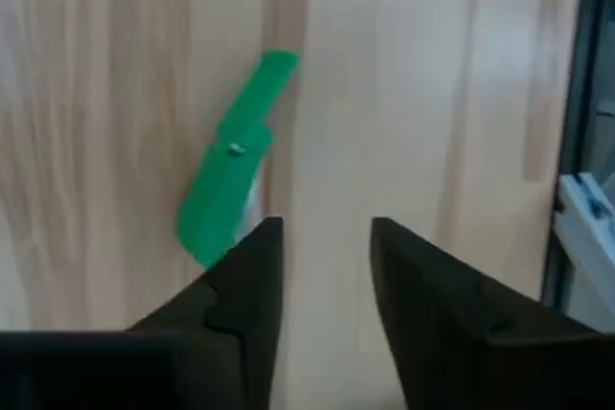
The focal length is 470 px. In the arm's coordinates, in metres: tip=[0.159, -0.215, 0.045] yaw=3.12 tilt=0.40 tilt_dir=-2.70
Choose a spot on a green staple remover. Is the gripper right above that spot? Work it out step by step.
Green staple remover: at (215, 201)
Where the gripper would land: (257, 182)
Error right in the image ~ -0.018 m
Error up in the image ~ -0.001 m
Image right, in the arm's axes = (cos(yaw), sin(yaw)) = (cos(3.12), sin(3.12)) = (-1.000, 0.022)
Image up, in the arm's axes = (-sin(yaw), cos(yaw)) = (-0.022, -1.000)
Move = error right * image right + error up * image up = -0.018 * (-1.000, 0.022) + (-0.001) * (-0.022, -1.000) = (0.018, 0.001) m
Target = tip + move = (0.159, -0.215) + (0.018, 0.001) = (0.177, -0.214) m
Length of the move = sqrt(0.018**2 + 0.001**2) = 0.018 m
Lined up (within 0.02 m)? 0.018 < 0.02, so yes
